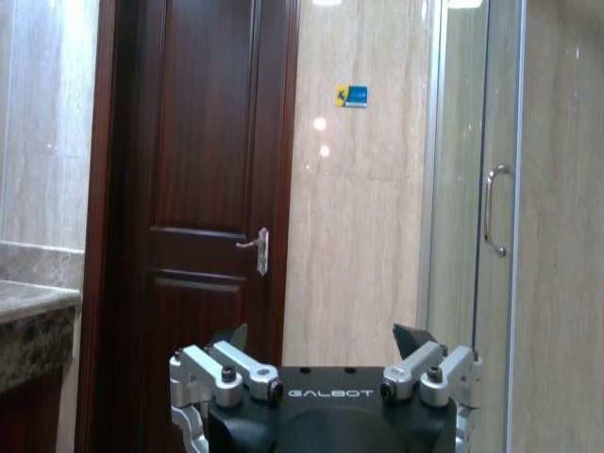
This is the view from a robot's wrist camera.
(1) Give a pixel on the small blue-and-yellow wall sticker, and its distance along the optical axis in cm.
Solution: column 351, row 94, 121.0 cm
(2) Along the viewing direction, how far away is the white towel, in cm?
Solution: White towel not found
